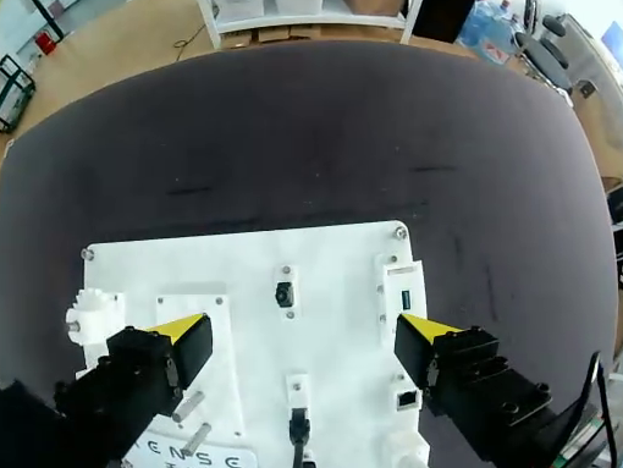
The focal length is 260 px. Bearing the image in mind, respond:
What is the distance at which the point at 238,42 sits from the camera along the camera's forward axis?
103.6 cm

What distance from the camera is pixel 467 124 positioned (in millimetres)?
221

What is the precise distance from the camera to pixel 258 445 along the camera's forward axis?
152 mm

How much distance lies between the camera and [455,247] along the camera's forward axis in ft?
0.638

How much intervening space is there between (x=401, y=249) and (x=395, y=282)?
33 millimetres

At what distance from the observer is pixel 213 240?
186 mm

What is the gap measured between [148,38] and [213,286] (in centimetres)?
192.6

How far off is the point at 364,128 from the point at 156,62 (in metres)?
1.527

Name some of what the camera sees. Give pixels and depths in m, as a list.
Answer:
- white socket board [244,274]: 0.181 m

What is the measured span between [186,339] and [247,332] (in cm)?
9.6

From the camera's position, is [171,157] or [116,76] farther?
[116,76]

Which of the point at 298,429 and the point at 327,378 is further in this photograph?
the point at 327,378

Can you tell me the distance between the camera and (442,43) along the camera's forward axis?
1058 mm

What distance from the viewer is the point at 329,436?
15.6 cm

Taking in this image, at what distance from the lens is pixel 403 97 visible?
225mm

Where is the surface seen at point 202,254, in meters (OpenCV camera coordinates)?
(-0.082, 0.016, 0.183)

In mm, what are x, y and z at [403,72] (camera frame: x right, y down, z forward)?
(102, -178, 233)

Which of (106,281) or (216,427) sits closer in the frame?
(216,427)
